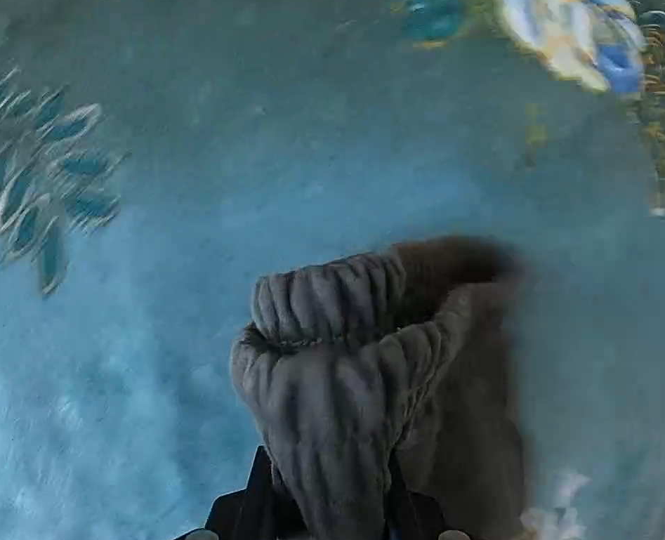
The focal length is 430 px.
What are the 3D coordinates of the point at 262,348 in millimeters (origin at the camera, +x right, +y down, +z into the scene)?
(-16, 18, 96)

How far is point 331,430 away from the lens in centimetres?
8.5

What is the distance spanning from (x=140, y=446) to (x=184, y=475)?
0.074 feet

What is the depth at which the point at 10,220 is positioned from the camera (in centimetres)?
13.4

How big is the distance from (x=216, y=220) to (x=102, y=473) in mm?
115

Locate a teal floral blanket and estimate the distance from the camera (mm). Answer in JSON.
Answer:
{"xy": [8, 359], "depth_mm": 133}

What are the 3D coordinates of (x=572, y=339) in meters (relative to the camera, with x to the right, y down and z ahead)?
(0.151, 0.038, 0.237)

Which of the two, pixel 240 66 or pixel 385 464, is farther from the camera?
pixel 240 66

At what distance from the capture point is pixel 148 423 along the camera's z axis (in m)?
0.153

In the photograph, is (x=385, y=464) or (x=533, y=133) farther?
(x=533, y=133)

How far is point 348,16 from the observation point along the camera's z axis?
18.2cm

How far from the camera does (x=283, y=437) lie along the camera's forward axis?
3.38 inches

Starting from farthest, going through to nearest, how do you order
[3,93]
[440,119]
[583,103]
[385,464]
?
[583,103]
[440,119]
[3,93]
[385,464]

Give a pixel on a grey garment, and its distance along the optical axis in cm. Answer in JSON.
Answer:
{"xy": [344, 401], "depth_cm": 8.8}

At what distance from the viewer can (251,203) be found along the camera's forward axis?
0.553 ft

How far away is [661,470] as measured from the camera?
1.012 ft

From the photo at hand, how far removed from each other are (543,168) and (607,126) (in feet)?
0.301

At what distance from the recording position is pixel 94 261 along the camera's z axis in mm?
147

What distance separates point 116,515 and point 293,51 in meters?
0.217
